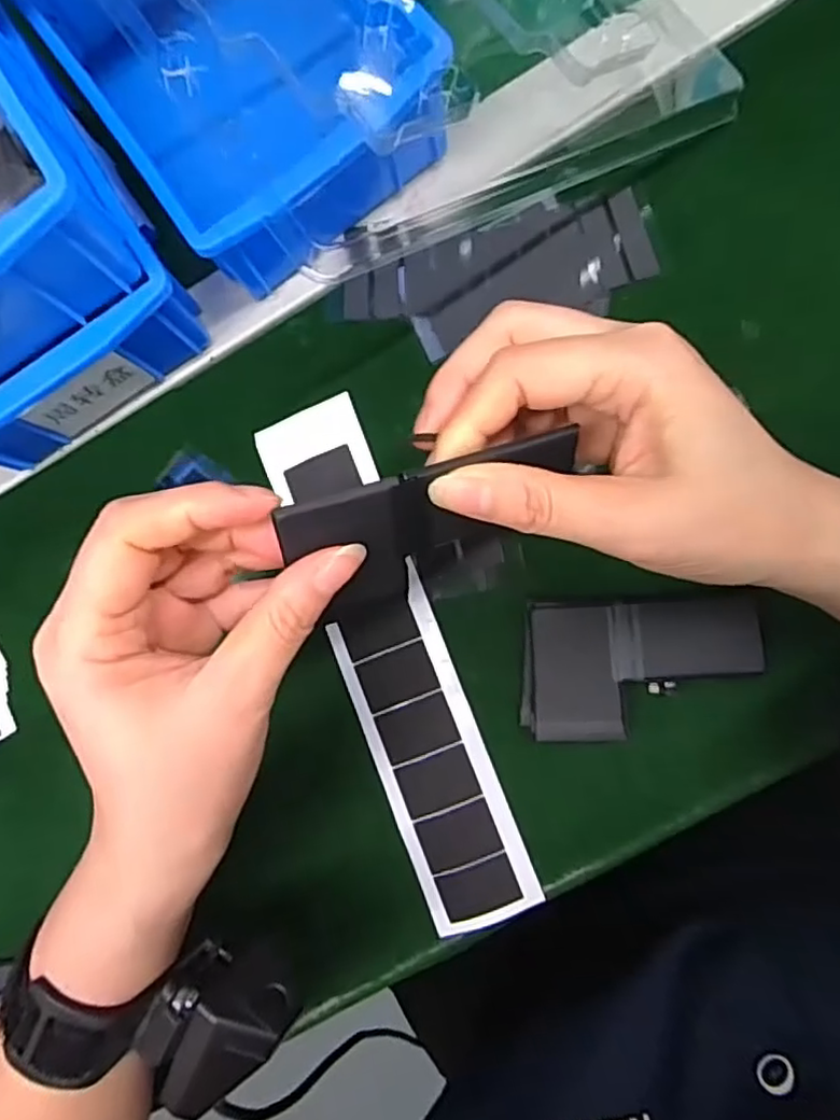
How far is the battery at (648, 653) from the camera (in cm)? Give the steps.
Endpoints: (525, 676), (764, 662)
Physical size ≈ 10.4 cm
Size in the image = √((764 − 525)² + (676 − 662)²) = 239 px
Focal length ≈ 690 px
Depth = focal length × physical size / size in the image = 690 × 10.4 / 239 = 30.0 cm
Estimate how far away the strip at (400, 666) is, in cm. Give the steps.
Endpoints: (296, 413), (494, 924)
Physical size ≈ 25.4 cm
Size in the image = √((494 − 296)² + (924 − 413)²) = 548 px
Depth = focal length × physical size / size in the image = 690 × 25.4 / 548 = 32.0 cm
